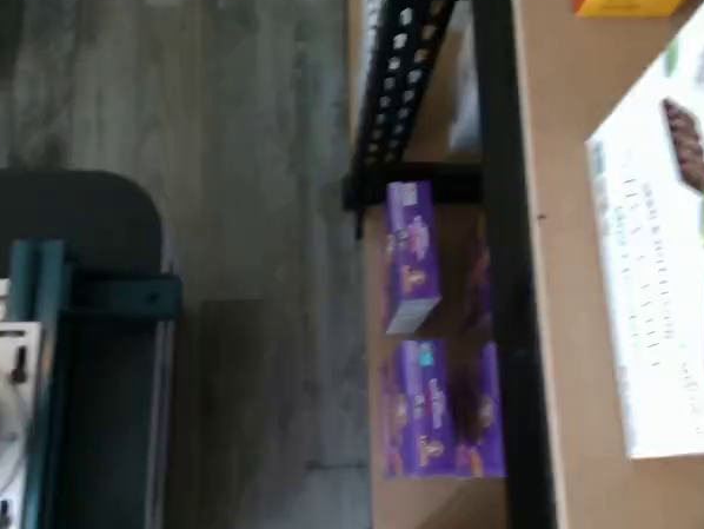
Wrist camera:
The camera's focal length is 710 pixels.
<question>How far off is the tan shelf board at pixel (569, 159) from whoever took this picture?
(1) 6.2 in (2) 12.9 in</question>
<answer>(2)</answer>
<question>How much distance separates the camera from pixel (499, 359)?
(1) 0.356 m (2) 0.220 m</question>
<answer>(1)</answer>
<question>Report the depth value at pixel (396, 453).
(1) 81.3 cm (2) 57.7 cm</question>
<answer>(1)</answer>
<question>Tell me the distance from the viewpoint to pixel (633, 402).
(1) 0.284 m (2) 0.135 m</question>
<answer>(1)</answer>
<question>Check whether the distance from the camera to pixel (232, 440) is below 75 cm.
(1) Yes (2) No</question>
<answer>(2)</answer>
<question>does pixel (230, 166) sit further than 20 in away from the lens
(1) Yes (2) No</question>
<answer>(1)</answer>
